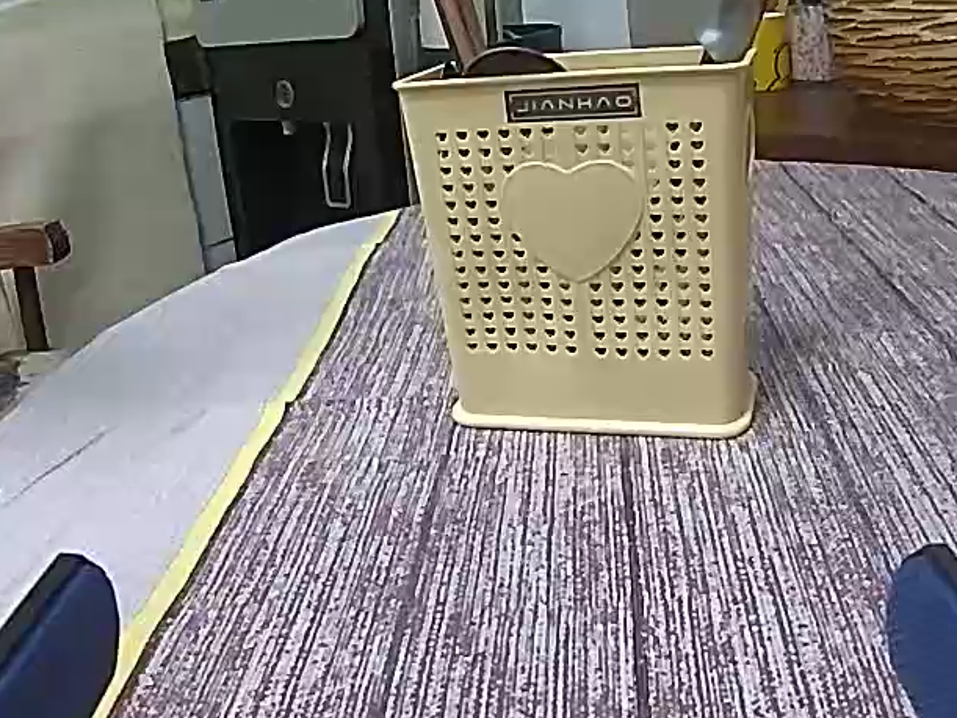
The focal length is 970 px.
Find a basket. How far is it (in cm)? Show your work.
Pixel: (578, 199)
Edge pixels: (431, 250), (749, 240)
Size in the image = sqrt((749 - 431)^2 + (250 - 240)^2) = 318 px
Actual size: about 13.0 cm
Distance from the camera = focal length * actual size / size in the image = 970 * 13.0 / 318 = 39.7 cm
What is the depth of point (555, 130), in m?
0.365
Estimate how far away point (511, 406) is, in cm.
41.9
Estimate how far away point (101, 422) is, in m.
0.466
